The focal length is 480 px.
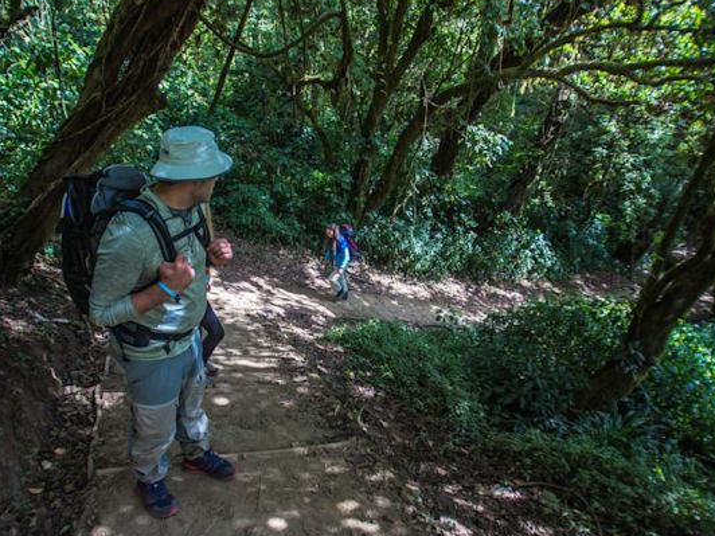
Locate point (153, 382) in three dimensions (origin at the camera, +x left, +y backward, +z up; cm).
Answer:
(113, -257, -63)

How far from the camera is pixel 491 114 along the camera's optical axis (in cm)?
1401

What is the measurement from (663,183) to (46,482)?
18430 millimetres

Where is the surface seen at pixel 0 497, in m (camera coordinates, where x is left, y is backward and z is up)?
(2.06, -2.62, -1.33)

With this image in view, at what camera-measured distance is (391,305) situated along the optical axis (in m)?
11.2

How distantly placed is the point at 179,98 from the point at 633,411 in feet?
35.1

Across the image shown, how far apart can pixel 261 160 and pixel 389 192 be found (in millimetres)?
3511

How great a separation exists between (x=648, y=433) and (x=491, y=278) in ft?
32.9

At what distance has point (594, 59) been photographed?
9386mm

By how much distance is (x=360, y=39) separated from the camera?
11.6 metres

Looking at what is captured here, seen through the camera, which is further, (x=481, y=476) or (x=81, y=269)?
(x=481, y=476)

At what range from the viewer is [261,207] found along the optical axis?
38.1 feet

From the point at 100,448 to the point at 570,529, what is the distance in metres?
3.32

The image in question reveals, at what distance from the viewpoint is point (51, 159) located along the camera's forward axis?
4349 millimetres

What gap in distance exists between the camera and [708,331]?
9.56m

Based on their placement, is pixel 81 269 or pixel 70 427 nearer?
pixel 81 269

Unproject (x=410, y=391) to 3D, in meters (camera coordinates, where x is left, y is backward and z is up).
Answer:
(-0.55, -4.99, -1.31)

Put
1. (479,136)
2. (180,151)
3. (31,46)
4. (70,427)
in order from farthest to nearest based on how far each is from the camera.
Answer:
1. (479,136)
2. (31,46)
3. (70,427)
4. (180,151)

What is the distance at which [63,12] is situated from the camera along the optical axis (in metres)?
8.50

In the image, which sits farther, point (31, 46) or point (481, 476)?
point (31, 46)

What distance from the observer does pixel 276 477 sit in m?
3.25

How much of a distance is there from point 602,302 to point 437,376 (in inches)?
132

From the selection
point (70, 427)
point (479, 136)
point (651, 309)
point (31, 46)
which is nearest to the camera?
point (70, 427)
